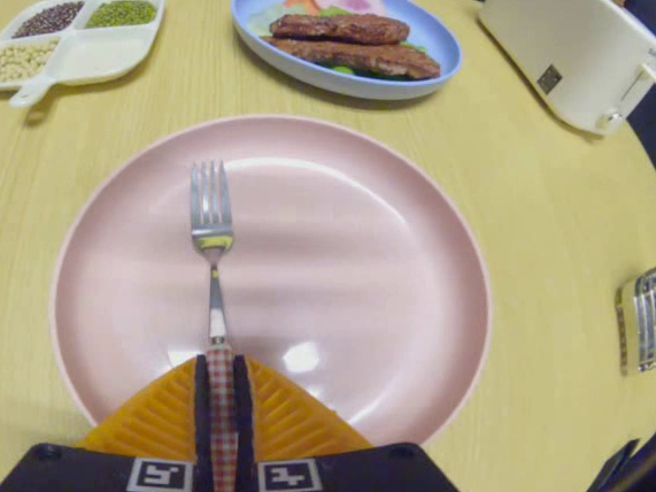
Check whether the camera can see a round pink plate. Answer yes or no.
yes
Where in the image do you see a metal fork, and how far from the camera (in centimeters)?
[211, 241], 17.0 cm
